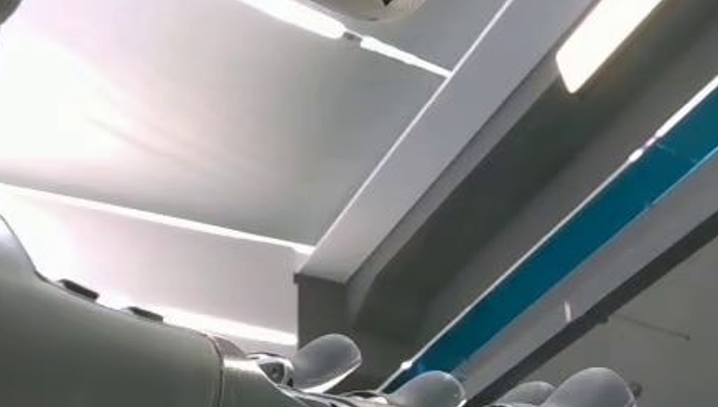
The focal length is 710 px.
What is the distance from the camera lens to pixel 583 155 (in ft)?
7.125

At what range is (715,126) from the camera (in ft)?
4.429

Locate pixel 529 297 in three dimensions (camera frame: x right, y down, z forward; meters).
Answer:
(0.399, 0.219, 1.623)

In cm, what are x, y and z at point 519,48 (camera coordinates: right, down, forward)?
(48.7, -46.7, 209.2)

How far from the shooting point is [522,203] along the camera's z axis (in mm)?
2273

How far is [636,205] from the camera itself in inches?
57.47

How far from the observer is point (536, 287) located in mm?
1603

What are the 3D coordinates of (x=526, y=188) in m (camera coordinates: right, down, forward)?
(0.541, -0.048, 2.242)

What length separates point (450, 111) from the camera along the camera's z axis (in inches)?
85.21

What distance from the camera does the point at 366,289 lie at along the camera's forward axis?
242.3 centimetres

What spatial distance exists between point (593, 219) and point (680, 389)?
2.223 feet

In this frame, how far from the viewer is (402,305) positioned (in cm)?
247.6

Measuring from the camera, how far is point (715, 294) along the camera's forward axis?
1.806 m

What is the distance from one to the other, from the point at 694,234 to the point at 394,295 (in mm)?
1127
